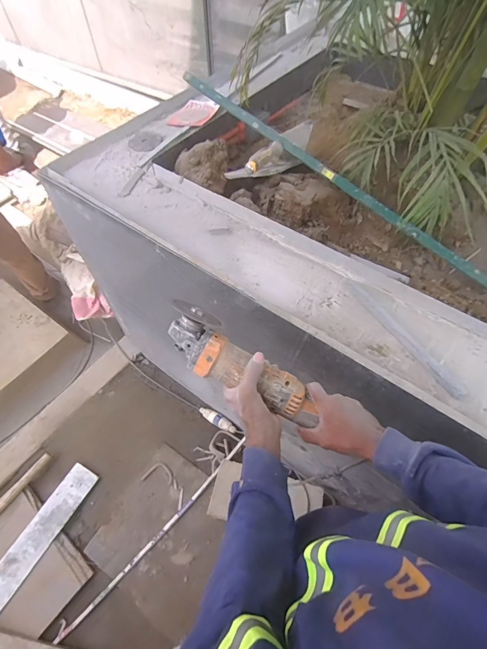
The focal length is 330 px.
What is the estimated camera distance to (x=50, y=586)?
44.59 inches

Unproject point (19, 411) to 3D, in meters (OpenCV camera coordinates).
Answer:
(-1.124, 0.439, 1.657)

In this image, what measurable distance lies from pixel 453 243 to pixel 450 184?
15.7 centimetres

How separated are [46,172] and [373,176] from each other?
882 mm

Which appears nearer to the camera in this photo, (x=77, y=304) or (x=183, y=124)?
(x=183, y=124)

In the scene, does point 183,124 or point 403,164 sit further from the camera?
point 183,124

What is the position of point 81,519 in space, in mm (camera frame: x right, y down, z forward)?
(-618, 741, 1255)

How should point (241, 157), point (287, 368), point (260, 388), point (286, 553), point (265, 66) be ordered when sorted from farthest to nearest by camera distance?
point (265, 66), point (241, 157), point (287, 368), point (260, 388), point (286, 553)

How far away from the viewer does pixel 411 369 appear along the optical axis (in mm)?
612

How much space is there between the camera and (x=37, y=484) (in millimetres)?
1336

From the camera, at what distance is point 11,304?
181.0 centimetres

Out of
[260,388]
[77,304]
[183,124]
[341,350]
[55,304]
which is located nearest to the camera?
[260,388]

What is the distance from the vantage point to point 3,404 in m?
1.595

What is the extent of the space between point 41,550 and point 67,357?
0.911 metres

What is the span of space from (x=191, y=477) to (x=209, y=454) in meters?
0.113

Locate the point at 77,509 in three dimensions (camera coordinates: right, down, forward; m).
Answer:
(-0.639, 0.711, 1.270)

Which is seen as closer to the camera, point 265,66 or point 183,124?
point 183,124

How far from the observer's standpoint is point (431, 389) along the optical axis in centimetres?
58.7

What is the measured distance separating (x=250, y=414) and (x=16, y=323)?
1.763 metres

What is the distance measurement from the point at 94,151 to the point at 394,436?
1066 mm

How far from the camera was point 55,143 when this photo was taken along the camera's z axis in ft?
7.194

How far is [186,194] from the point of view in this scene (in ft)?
2.887

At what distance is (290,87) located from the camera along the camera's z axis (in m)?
1.327
